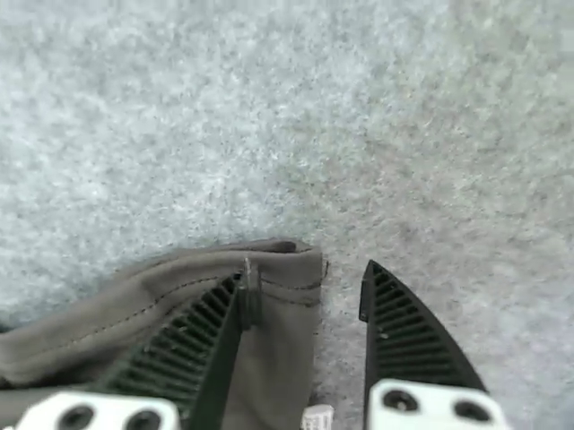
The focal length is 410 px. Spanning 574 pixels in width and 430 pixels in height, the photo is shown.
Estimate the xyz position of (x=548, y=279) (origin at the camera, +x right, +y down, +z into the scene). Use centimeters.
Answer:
(10.1, 2.6, 15.2)

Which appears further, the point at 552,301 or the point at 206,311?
the point at 552,301

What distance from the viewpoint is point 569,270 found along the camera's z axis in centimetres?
15.1

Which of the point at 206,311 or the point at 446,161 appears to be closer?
the point at 206,311

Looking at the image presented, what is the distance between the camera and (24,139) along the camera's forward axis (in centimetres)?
12.2

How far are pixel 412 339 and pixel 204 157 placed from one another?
0.08 meters

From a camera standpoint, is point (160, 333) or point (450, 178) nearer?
point (160, 333)

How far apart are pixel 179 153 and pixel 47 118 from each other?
0.127ft

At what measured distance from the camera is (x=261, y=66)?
4.71 inches

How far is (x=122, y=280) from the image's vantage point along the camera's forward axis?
13.3cm

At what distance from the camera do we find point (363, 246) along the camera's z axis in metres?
0.14

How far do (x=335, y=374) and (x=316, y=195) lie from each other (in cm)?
7.4

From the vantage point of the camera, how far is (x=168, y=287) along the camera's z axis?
132 mm

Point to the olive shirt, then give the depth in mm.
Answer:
(278,279), 134 mm

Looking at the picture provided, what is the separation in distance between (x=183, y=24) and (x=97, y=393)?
95mm

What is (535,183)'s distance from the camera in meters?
0.14

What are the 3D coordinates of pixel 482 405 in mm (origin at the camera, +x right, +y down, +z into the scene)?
(37, 35, 73)

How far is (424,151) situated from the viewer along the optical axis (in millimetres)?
132
